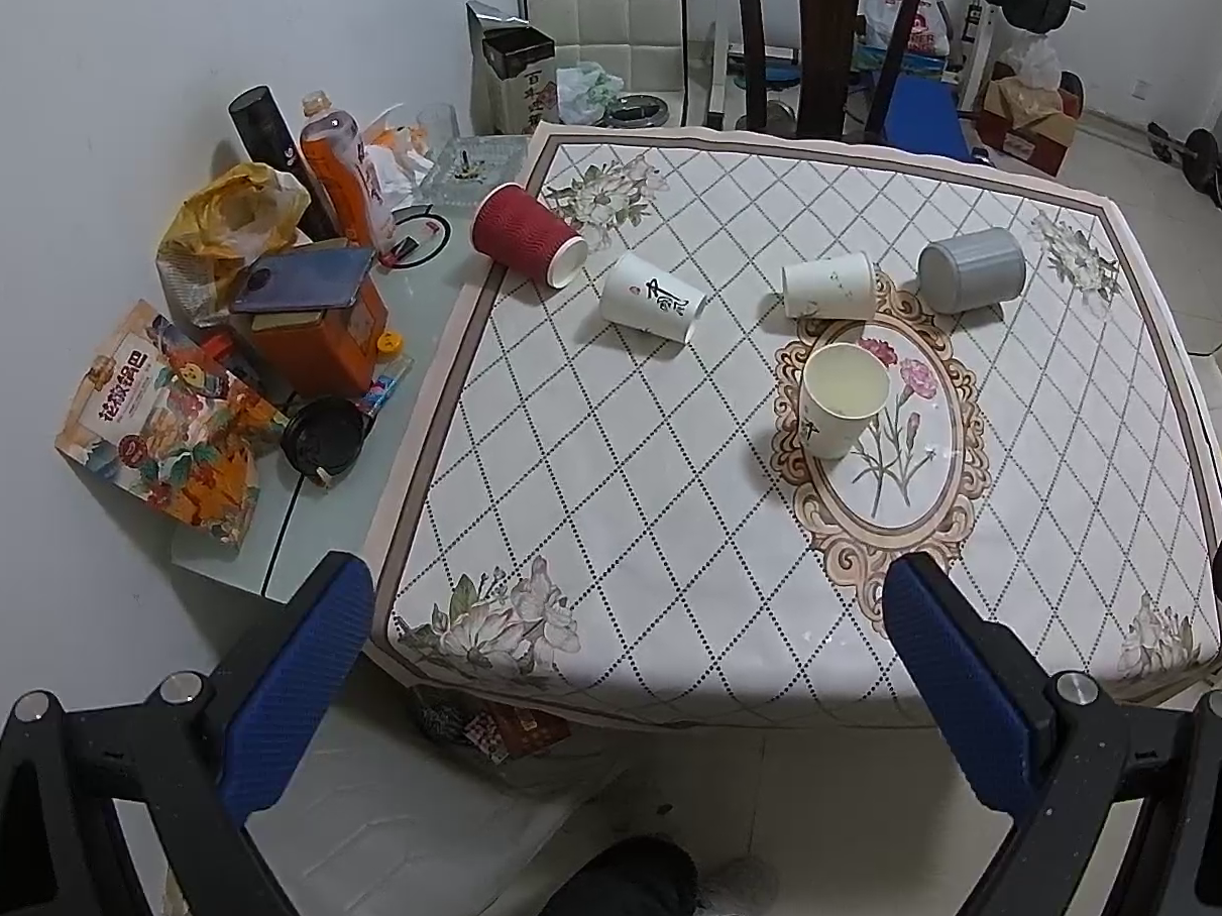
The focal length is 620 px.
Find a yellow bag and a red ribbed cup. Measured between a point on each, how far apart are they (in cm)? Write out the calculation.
Yellow bag: at (235, 220), depth ~ 53.1 cm
Red ribbed cup: at (521, 234), depth ~ 61.8 cm
Difference in the image plane ~ 29.2 cm
Depth difference = 61.8 - 53.1 = 8.7 cm
Distance = sqrt(difference in the image plane**2 + depth difference**2) = sqrt(29.2**2 + 8.7**2) = 30.5 cm
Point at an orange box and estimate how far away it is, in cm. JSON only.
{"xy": [325, 352], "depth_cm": 53.1}
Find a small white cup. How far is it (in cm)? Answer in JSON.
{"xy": [847, 384], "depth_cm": 46.9}
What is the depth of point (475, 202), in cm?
75.2
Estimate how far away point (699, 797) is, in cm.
89.2
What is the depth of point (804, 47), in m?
1.197
